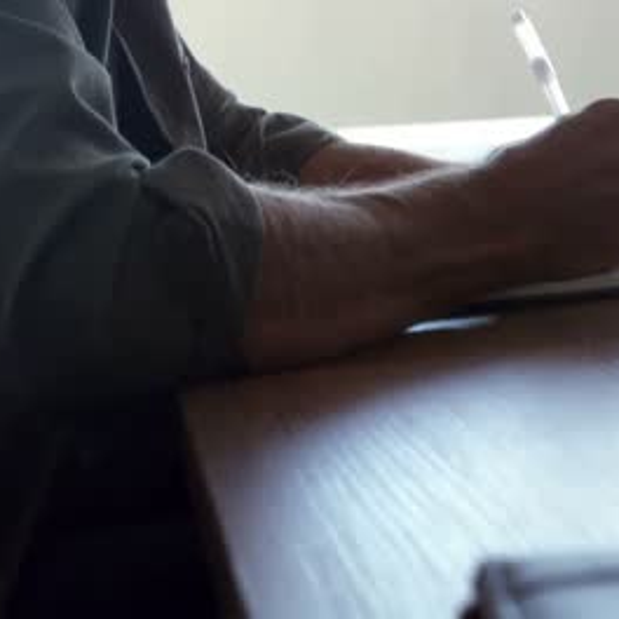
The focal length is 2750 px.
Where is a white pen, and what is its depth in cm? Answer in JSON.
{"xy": [540, 62], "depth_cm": 198.7}
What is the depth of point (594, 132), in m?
1.476
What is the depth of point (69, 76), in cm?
134.6
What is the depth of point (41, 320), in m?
1.299
